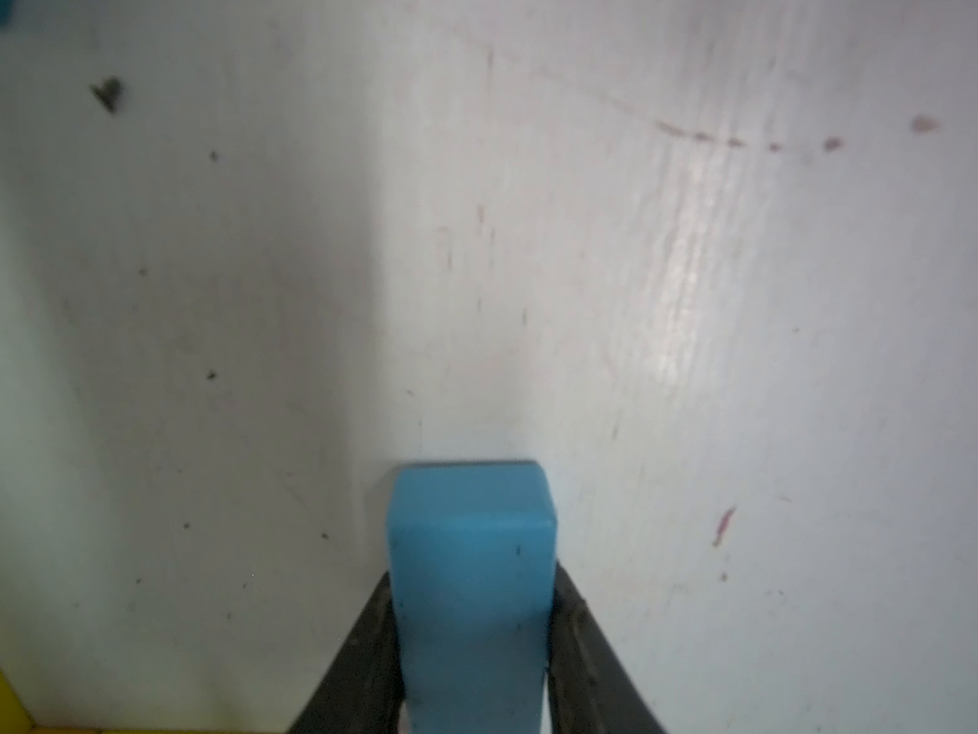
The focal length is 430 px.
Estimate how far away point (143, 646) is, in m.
0.106
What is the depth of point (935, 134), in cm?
6.0
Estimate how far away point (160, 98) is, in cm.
6.0
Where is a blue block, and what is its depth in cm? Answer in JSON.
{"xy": [469, 516], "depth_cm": 7.1}
